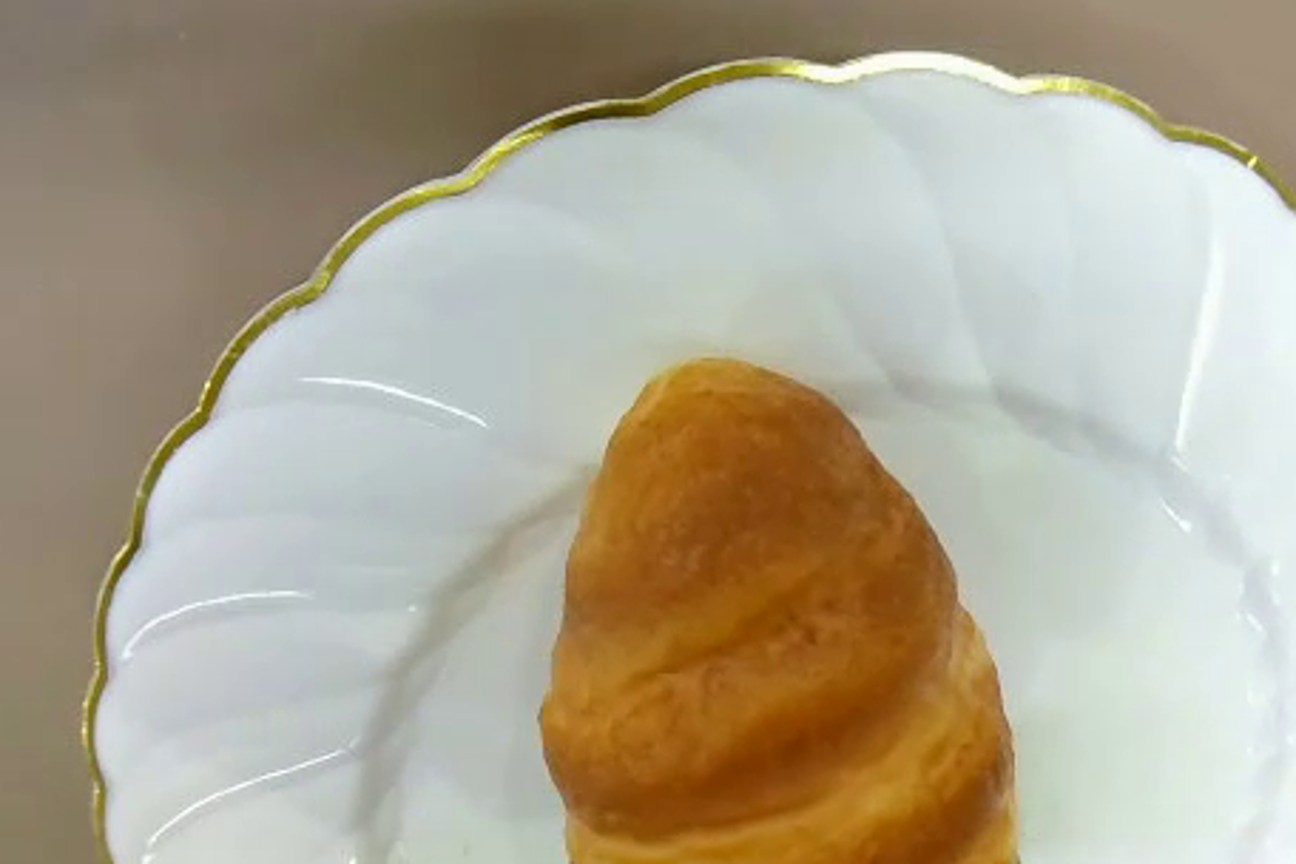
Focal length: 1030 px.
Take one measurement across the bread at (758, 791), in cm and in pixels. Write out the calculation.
True size: about 5.0 cm
Endpoints: (565, 835), (1009, 736)
Apparent size = sqrt((1009 - 565)^2 + (835 - 736)^2) = 455 px
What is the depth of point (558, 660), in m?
0.11
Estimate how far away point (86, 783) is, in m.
0.14
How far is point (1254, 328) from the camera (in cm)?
11.2
